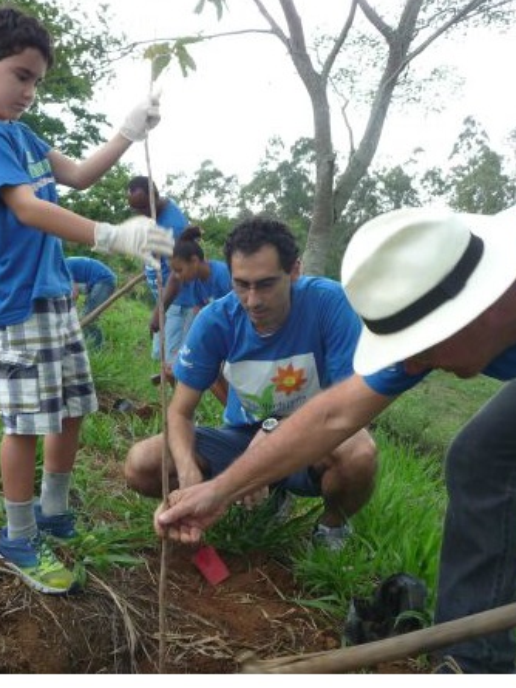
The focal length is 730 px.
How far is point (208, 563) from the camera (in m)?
2.295
